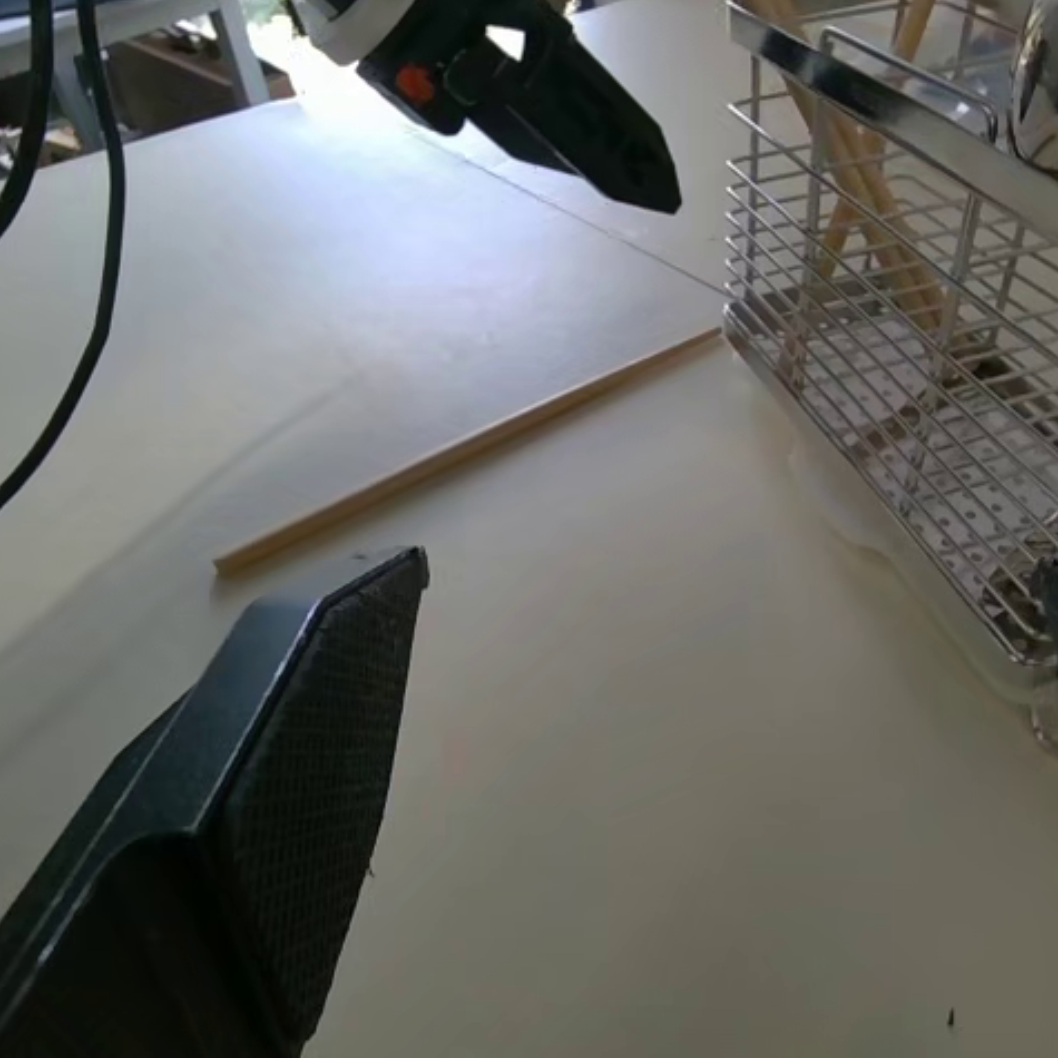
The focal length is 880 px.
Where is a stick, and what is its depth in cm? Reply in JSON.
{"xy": [348, 506], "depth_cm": 32.8}
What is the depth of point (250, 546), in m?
0.313
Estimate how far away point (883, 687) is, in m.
0.253
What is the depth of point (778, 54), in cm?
24.5
